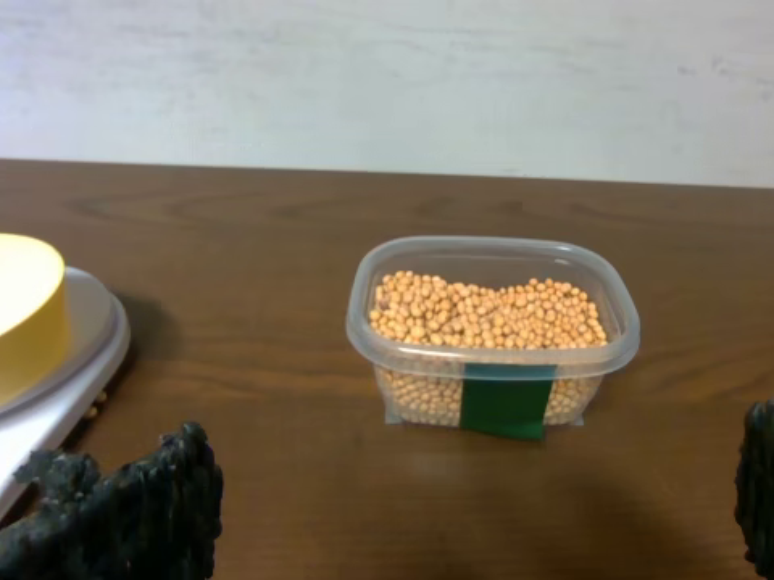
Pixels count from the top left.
What is the forward (approach-axis) distance from the jaw tips to the yellow scoop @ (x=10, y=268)? Roughly is fine. Tell me briefly.

The yellow scoop is 19 cm ahead.

Please say distance from gripper finger tip until the scale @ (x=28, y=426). Roughly is fine. Tell me briefly.

The fingertips are 28 cm from the scale.

how much left or right till im lined up with the yellow scoop
Roughly is fine. Tell me briefly.

25 cm to the left.

